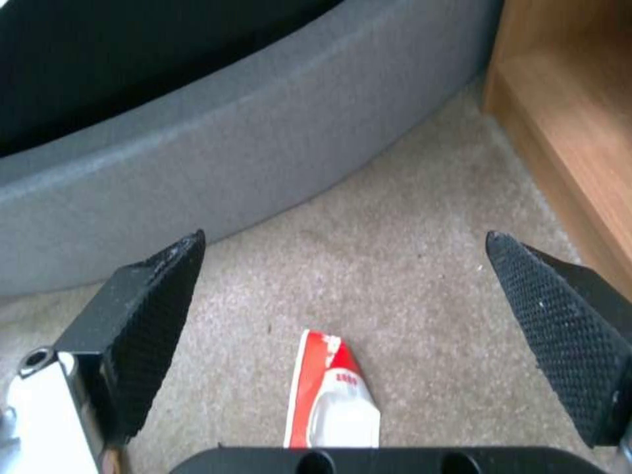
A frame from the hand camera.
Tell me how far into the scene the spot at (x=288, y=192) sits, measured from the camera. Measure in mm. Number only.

430

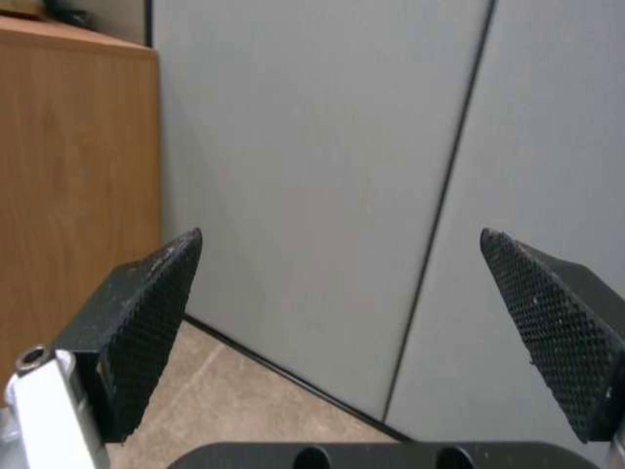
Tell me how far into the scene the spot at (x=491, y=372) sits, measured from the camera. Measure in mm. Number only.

464

